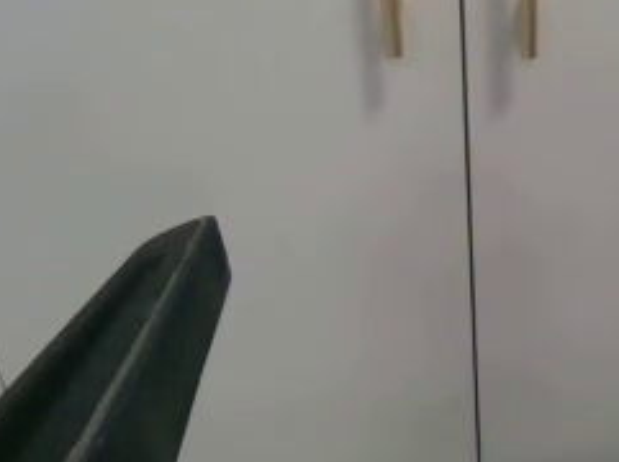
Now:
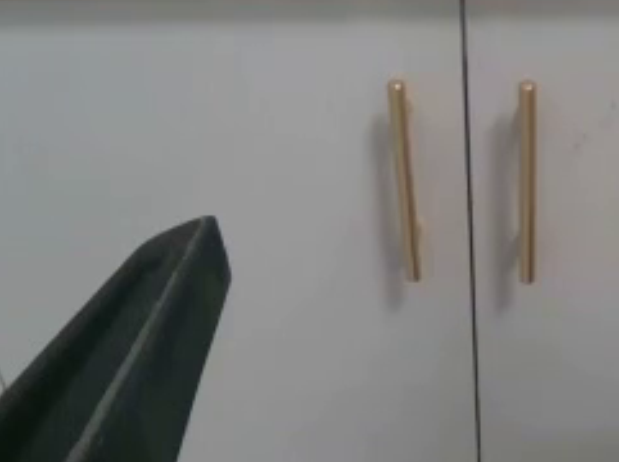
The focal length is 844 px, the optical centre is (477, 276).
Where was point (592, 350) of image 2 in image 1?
[602, 163]
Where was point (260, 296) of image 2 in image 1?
[219, 94]
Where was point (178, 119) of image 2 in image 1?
out of view
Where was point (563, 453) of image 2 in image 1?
[569, 301]
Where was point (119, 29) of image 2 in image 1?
out of view
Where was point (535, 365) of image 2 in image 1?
[537, 184]
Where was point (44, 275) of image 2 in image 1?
out of view
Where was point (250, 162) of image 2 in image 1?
out of view
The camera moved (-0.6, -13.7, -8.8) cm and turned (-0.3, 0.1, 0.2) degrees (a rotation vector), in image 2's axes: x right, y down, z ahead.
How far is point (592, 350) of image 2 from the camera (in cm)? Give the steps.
Same point in image 1: (602, 163)
Lens distortion: small
With the camera's turn undone = (602, 163) rotated by (0.3, -0.1, -0.2) degrees = (600, 158)
Parallax in y = 158 − 350 = -192 px
Pixels from centre = 158 − 276 = -118 px
Depth = (focal length × move down − pixels from centre × move ahead) ÷ parallax = (844 × (-13.7) − (-118) × (-8.8)) ÷ (-192) = (-11562.8 − 1038.4) ÷ (-192) = -12601.2 ÷ (-192) = 65.6 cm
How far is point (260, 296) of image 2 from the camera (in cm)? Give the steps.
Same point in image 1: (219, 94)
Lens distortion: small
With the camera's turn undone = (219, 94) rotated by (0.3, -0.1, -0.2) degrees = (216, 90)
Parallax in y = 90 − 296 = -206 px
Pixels from centre = 90 − 276 = -186 px
Depth = (focal length × move down − pixels from centre × move ahead) ÷ parallax = (844 × (-13.7) − (-186) × (-8.8)) ÷ (-206) = (-11562.8 − 1636.8) ÷ (-206) = -13199.6 ÷ (-206) = 64.1 cm
